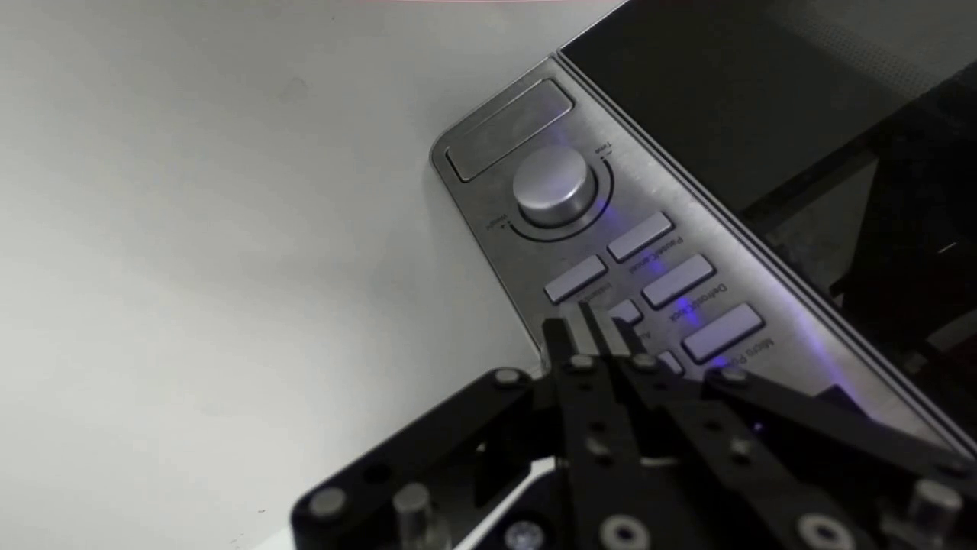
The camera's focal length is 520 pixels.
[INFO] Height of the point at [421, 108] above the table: 0.0 cm
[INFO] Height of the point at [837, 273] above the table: 16.7 cm
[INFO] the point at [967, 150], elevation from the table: 15.5 cm
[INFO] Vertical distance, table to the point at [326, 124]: 0.0 cm
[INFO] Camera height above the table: 22.2 cm
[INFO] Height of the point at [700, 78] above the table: 7.3 cm
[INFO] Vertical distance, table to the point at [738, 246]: 14.4 cm
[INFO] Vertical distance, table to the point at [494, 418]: 17.9 cm
